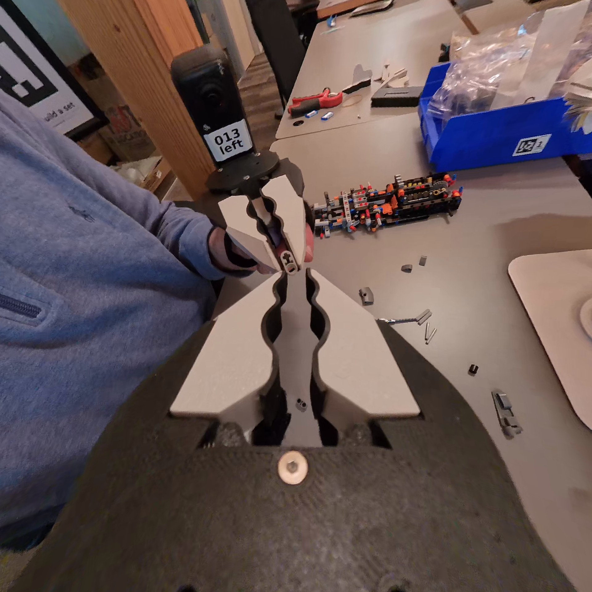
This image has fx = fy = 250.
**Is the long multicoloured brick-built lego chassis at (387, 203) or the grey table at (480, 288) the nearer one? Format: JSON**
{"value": "grey table"}

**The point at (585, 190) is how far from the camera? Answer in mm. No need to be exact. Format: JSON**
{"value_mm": 387}

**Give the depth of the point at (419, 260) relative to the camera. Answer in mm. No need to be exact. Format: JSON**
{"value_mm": 388}

